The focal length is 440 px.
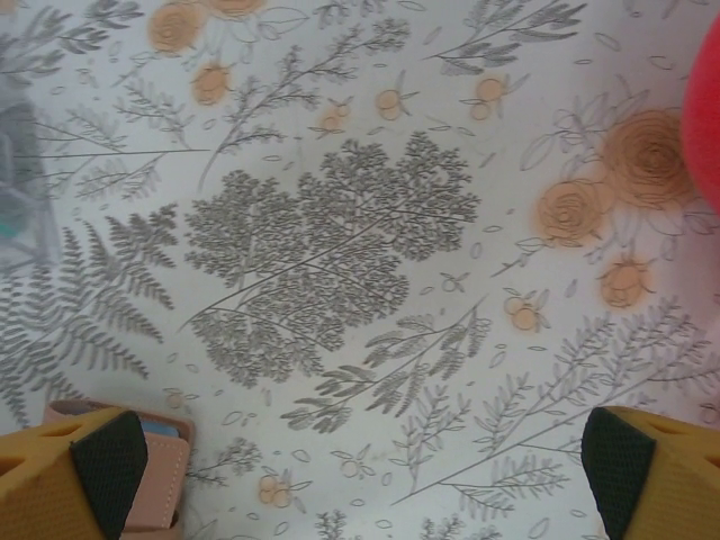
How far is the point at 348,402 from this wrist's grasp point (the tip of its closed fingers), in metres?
0.120

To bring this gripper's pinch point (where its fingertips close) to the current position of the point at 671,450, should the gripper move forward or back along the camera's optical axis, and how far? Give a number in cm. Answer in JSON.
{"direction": "back", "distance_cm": 2.3}

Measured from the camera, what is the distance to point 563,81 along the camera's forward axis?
0.202m

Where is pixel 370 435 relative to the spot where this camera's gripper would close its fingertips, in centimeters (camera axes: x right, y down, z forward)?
(0.4, 4.4, 11.4)

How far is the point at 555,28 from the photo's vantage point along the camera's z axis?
203 millimetres

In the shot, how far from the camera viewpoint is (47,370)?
0.234 meters

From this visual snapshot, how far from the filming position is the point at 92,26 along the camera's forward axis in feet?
0.782

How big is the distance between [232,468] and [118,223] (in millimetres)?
139

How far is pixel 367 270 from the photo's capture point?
21.1 cm

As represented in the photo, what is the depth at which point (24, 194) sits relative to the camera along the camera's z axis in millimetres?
236

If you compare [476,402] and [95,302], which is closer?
[476,402]

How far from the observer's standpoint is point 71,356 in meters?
0.232

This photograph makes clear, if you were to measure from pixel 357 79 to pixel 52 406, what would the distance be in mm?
218

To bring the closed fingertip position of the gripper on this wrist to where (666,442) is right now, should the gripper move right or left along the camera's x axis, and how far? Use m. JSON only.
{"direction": "right", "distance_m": 0.050}

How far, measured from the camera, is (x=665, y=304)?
0.628 feet

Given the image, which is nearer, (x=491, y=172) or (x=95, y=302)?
(x=491, y=172)

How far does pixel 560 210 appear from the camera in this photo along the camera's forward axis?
19.9 cm

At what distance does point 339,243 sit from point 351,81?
8.0cm

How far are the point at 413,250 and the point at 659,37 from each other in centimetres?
14.5

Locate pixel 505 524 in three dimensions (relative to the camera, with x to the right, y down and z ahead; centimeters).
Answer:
(6.5, 11.5, 19.7)

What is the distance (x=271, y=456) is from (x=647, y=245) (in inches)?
7.80

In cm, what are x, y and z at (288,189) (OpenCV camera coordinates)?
(-3.6, -3.9, 21.8)

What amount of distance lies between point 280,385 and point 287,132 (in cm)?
12.4

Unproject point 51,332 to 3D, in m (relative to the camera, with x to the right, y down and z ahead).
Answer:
(-0.165, 0.034, 0.234)
